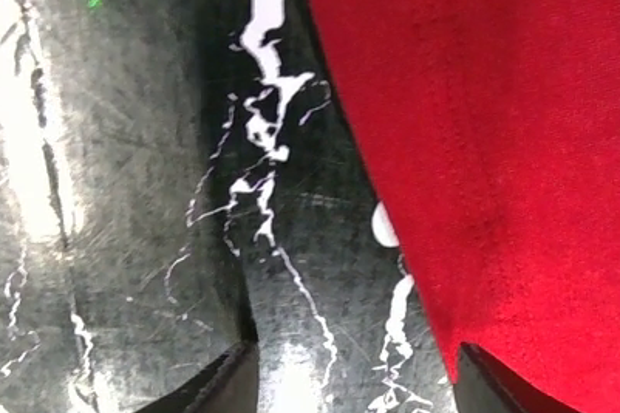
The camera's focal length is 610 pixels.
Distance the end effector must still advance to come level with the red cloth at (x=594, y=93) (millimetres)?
29 millimetres

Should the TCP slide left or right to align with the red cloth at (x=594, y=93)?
right

